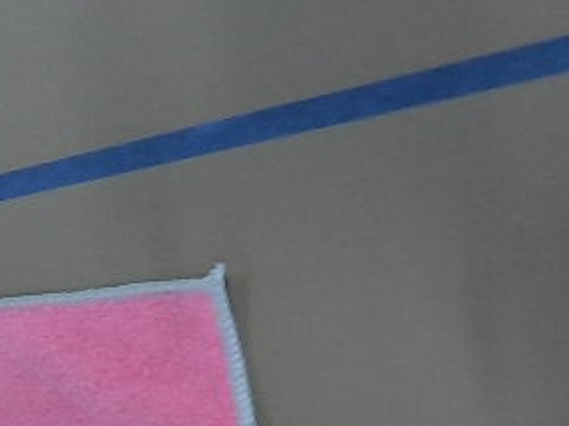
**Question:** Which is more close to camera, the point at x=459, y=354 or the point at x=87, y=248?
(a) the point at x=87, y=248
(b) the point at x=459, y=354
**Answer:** b

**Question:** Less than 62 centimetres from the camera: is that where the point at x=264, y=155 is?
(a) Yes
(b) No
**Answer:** a

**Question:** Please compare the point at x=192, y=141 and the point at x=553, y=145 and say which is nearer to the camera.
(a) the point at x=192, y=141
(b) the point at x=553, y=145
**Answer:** b

